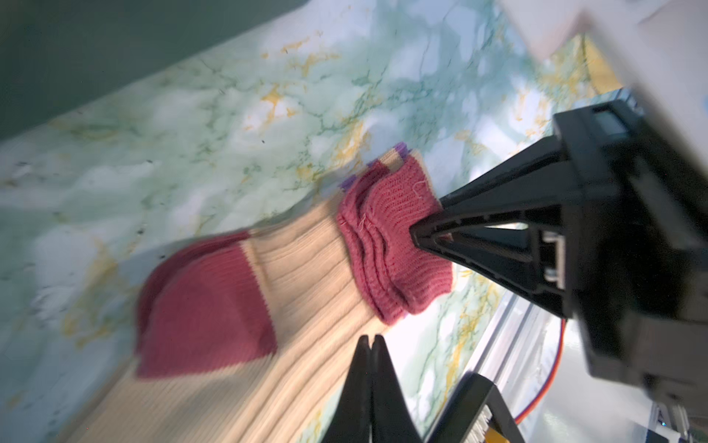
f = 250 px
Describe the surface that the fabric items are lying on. They are lying on a pale, marble-patterned surface with greenish and golden veins.
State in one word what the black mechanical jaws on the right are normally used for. Gripping
Estimate the distance from the camera to the point near [313, 268]. Give it in m. Tell me briefly. Approximately 0.123 metres.
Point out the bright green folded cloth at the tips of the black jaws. The folded cloth at the tips of the black jaws is dark red, not bright green.
Depth to pixel [431, 167], please. Give it in m. Tell me briefly. 0.178 metres, roughly.
